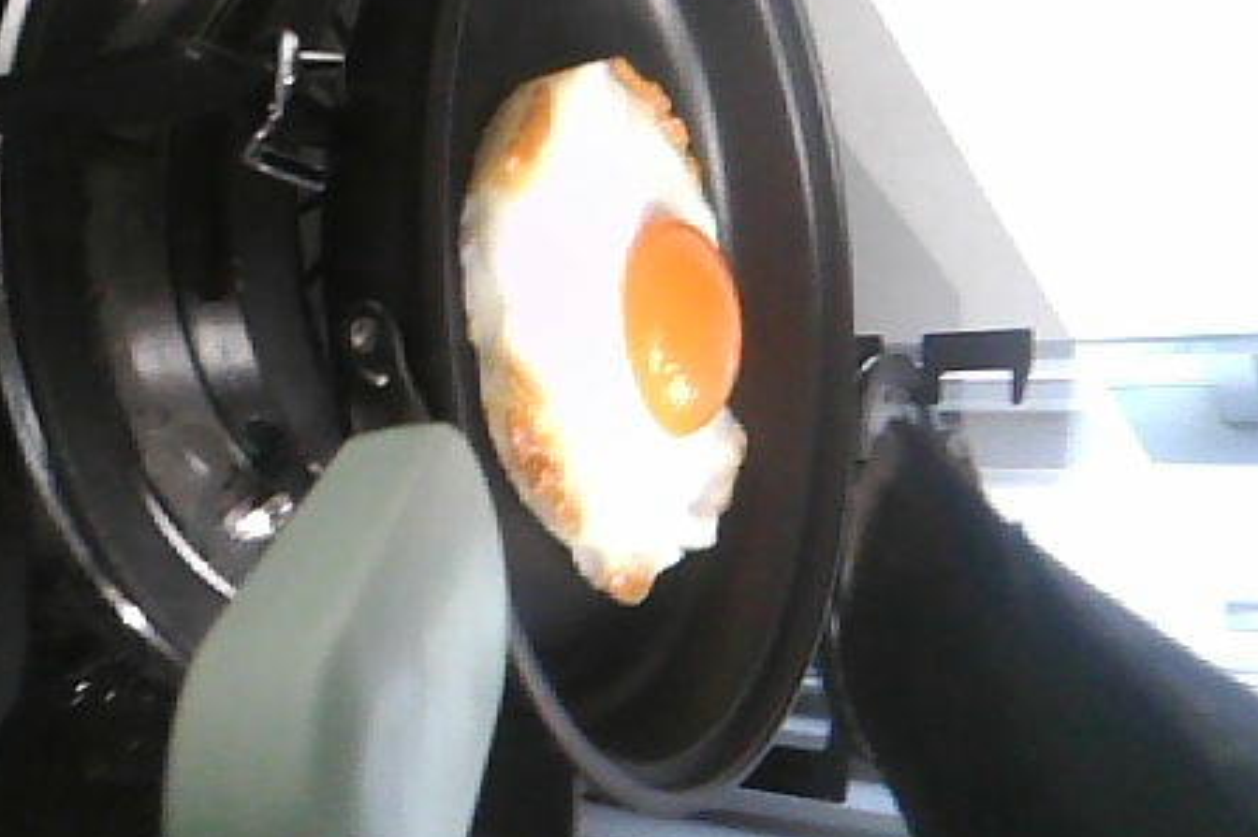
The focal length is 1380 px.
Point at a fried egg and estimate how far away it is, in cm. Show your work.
Position in the image: (613, 324)
Endpoints: (551, 73), (656, 579)
Apparent size = √((656 - 551)² + (579 - 73)²) = 517 px
Physical size ≈ 9.4 cm
Distance from the camera = focal length × physical size / apparent size = 1380 × 9.4 / 517 = 25.1 cm
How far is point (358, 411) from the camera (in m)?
0.18
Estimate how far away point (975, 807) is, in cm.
8.6
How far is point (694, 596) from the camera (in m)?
0.27
